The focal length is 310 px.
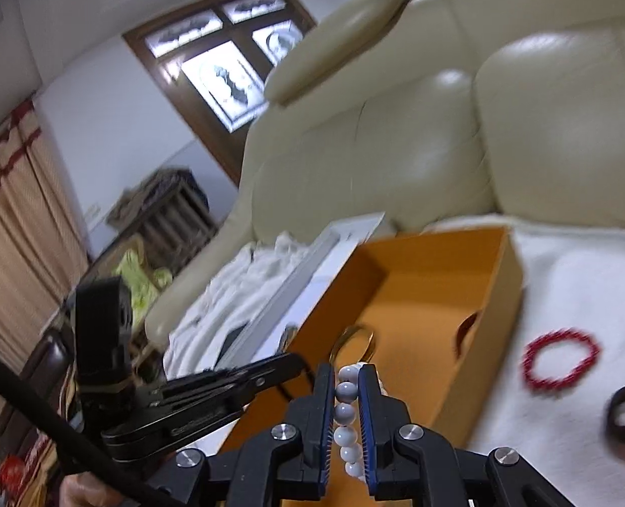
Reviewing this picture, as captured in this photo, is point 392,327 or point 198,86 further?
point 198,86

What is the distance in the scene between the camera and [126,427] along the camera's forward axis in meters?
0.118

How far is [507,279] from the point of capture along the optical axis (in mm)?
214

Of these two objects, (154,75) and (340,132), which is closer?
(340,132)

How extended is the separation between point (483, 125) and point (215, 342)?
0.617m

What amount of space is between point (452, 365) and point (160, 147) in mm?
2870

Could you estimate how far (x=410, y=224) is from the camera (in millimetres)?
477

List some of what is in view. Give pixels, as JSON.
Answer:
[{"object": "white pearl bracelet", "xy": [348, 420]}, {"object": "red bead bracelet", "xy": [562, 362]}, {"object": "white blanket", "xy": [615, 289]}]

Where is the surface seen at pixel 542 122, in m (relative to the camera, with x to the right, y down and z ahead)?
(0.266, -0.169, 0.272)

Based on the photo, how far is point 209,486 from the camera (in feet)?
0.193

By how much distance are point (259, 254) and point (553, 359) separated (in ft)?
2.551

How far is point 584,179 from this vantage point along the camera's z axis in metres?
0.235

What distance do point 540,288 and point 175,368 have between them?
724 millimetres

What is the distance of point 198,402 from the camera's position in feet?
0.456

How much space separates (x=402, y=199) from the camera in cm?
47.4

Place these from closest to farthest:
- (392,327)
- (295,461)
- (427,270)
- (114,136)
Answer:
1. (295,461)
2. (392,327)
3. (427,270)
4. (114,136)

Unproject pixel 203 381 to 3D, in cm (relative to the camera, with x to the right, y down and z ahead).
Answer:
(-8.6, 9.6, 21.4)

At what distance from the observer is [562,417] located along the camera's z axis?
0.136 metres
